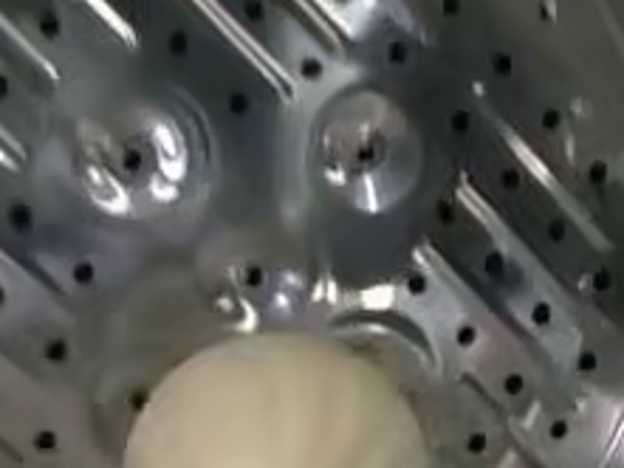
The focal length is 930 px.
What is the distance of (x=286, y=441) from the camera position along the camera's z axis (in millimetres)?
218

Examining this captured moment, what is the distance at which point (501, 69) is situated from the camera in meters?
0.30

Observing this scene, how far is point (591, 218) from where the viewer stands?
313 mm

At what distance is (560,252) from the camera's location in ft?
1.02

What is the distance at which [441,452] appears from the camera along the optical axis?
304 millimetres

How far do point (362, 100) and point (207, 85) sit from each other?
4.8 centimetres

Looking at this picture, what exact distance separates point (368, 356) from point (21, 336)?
4.22 inches

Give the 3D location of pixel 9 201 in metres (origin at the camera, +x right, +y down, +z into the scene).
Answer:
(-0.086, -0.009, 0.258)

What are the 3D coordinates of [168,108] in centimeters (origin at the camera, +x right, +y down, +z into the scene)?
(-4.2, -3.6, 26.8)

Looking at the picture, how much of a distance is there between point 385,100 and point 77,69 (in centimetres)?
9.3

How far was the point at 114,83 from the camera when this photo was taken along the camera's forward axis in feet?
0.87

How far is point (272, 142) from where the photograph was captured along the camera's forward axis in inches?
10.95

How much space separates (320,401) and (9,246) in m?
0.10

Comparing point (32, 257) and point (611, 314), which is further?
point (611, 314)

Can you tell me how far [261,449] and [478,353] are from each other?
11.1 cm

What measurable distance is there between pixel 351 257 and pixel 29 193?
99 millimetres

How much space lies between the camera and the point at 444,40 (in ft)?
0.96

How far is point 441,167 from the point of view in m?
0.30

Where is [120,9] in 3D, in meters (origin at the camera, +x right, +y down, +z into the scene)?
(-0.055, -0.064, 0.263)
